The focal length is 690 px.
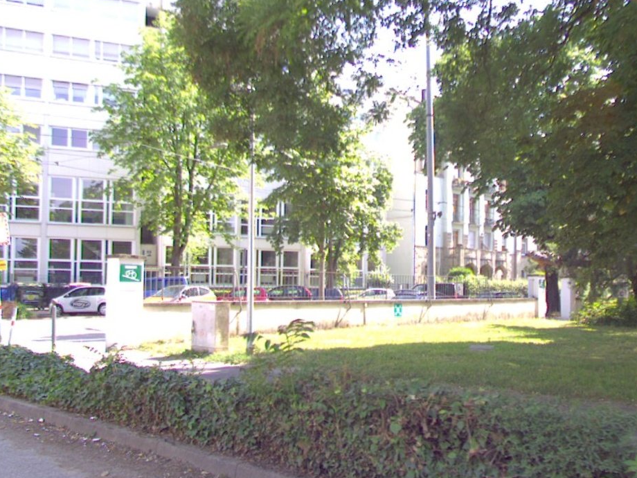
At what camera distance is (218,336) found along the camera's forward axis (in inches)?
495

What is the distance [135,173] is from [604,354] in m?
33.0

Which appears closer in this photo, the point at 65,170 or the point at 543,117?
the point at 543,117

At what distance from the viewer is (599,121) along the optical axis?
11.8m

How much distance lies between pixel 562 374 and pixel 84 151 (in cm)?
4039

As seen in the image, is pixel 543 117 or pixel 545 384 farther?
pixel 543 117

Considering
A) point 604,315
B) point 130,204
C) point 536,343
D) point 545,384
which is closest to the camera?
point 545,384

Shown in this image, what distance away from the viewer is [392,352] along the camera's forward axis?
12.7 meters

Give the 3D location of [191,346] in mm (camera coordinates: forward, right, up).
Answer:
(14786, -2683, -2210)

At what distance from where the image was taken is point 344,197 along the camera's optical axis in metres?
24.3

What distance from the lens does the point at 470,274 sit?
6327cm

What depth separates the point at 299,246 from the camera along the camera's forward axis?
5092 cm

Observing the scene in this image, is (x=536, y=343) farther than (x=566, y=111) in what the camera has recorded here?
Yes

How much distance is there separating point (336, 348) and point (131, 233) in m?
33.8

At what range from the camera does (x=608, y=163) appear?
1094 cm

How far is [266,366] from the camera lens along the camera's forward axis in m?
11.3

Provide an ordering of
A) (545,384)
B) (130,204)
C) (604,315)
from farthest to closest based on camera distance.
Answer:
1. (130,204)
2. (604,315)
3. (545,384)

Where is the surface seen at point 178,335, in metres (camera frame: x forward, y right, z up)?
(14.82, -2.96, -2.00)

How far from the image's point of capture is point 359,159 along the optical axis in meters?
24.0

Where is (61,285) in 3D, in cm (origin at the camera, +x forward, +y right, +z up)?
(4347, -1575, -280)

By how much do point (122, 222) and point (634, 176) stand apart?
42.0 meters

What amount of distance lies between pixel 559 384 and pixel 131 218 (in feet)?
131

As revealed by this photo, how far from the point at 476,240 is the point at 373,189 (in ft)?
166
